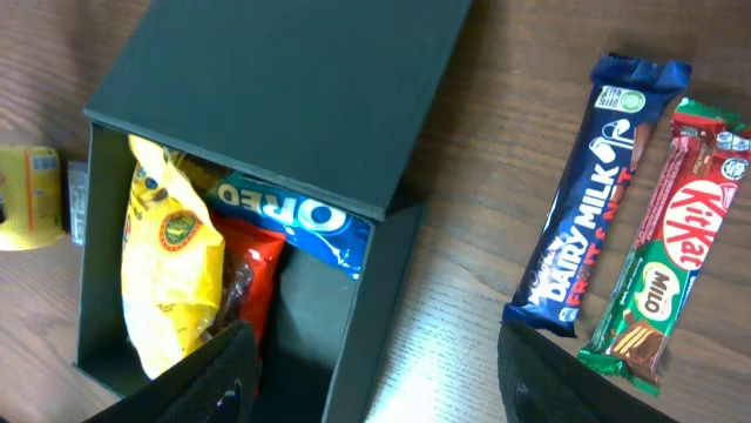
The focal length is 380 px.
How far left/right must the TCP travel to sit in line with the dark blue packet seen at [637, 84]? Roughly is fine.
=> Right: 12 cm
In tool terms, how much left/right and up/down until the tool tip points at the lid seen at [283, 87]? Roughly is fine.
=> Left: 5 cm, up: 5 cm
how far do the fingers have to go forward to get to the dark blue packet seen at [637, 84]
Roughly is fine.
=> 11 cm
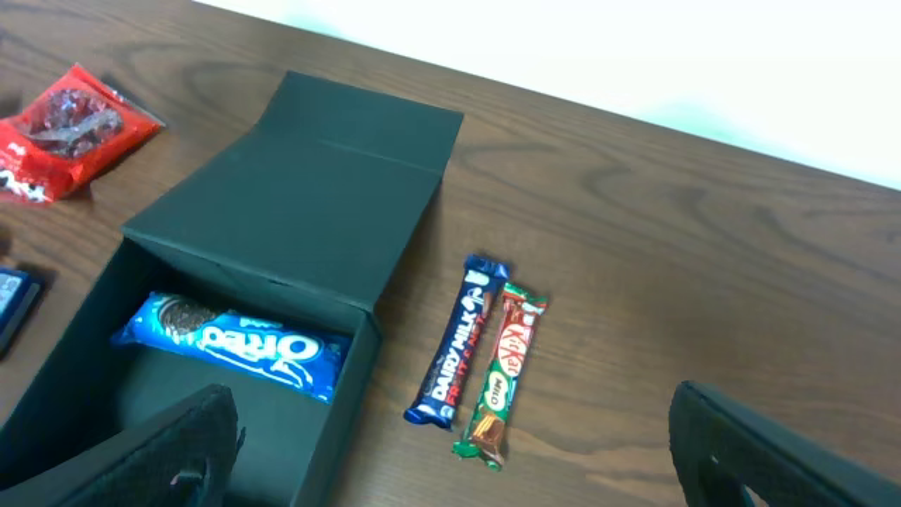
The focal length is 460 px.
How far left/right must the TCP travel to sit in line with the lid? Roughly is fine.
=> Left: 12 cm
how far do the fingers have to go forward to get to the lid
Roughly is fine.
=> 28 cm
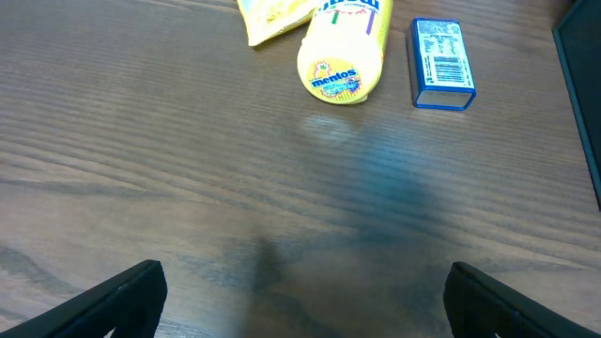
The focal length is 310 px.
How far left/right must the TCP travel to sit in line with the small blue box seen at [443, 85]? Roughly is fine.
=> Right: 10 cm
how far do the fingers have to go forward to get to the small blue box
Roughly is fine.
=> 14 cm
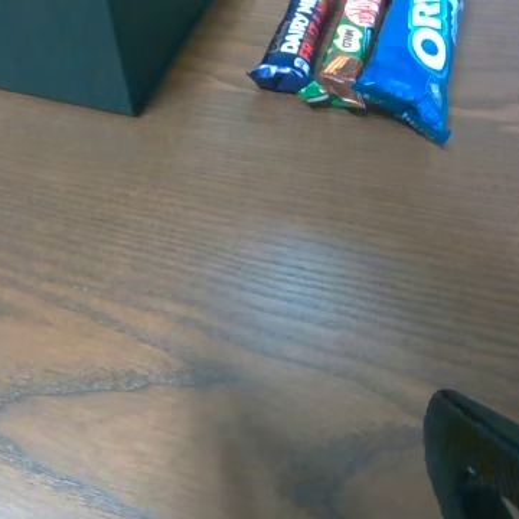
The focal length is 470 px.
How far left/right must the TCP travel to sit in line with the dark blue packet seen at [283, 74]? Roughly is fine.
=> Right: 5 cm
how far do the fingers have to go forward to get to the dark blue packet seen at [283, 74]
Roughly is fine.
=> 23 cm
